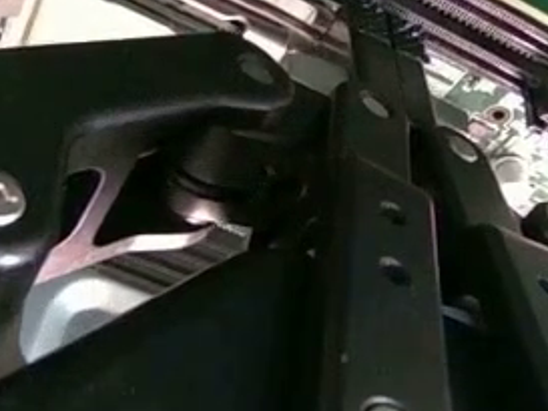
The spot at (75,35) vs the spot at (358,35): is the first one nearer the camera?
No

Say the depth of the cpu at pixel (95,9). Answer in cm.
15.7 cm

The spot at (213,169) vs the spot at (486,141): is the first one nearer the camera?
Yes

distance from camera to the spot at (316,207)? Answer in cm.
10.1 cm

Am I right that the spot at (412,337) is closer to the camera than the spot at (165,221), or not?
Yes

